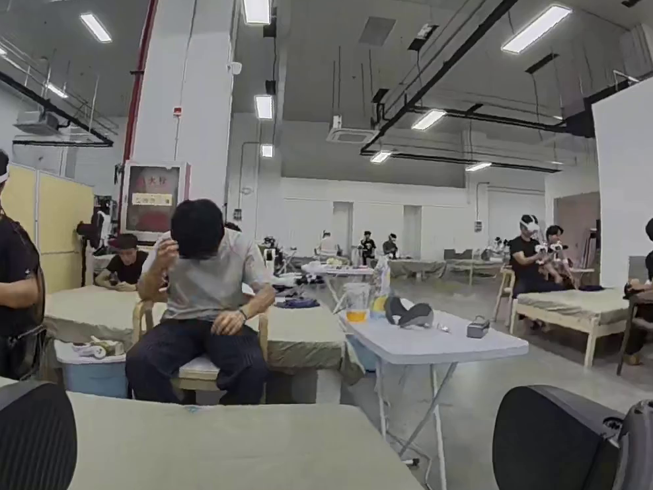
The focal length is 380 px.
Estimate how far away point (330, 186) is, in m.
10.02
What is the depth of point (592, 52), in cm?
608.1
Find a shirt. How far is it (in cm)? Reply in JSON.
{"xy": [202, 287], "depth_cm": 154.0}
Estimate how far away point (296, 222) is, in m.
9.94
